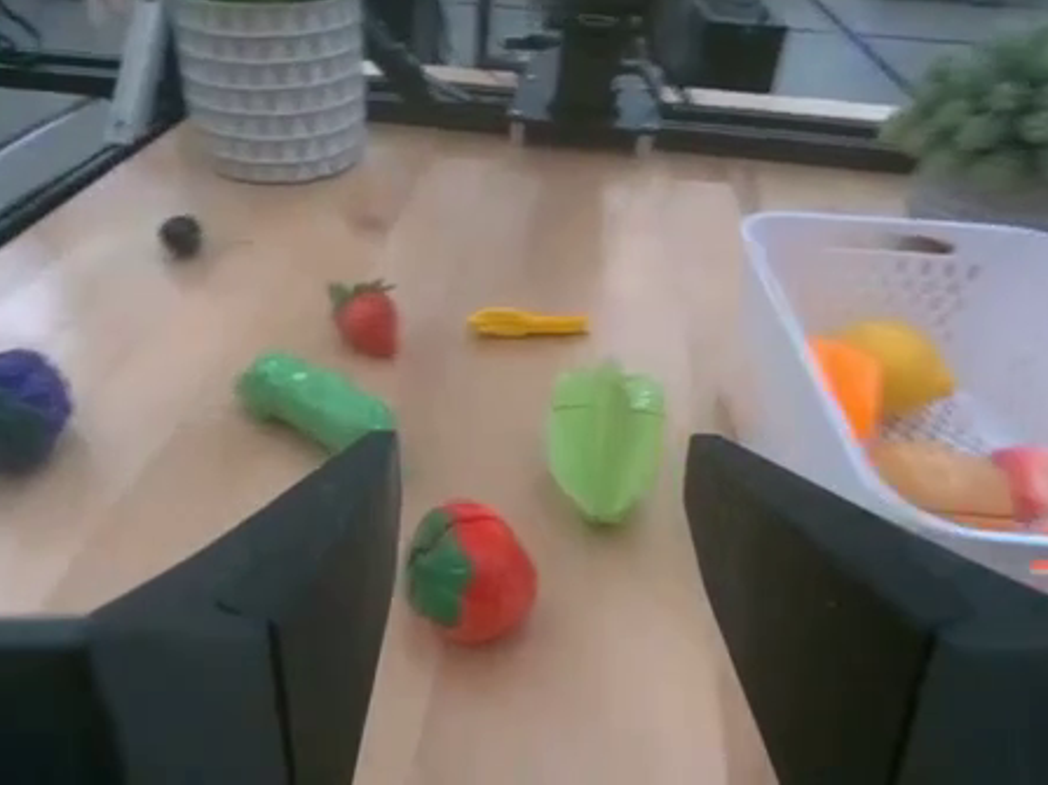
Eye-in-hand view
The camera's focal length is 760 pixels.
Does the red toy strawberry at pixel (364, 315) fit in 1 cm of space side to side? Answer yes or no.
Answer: No.
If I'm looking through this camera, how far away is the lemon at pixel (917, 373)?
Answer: Around 33.7 cm.
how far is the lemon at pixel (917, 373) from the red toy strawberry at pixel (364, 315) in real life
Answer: Around 25.9 cm.
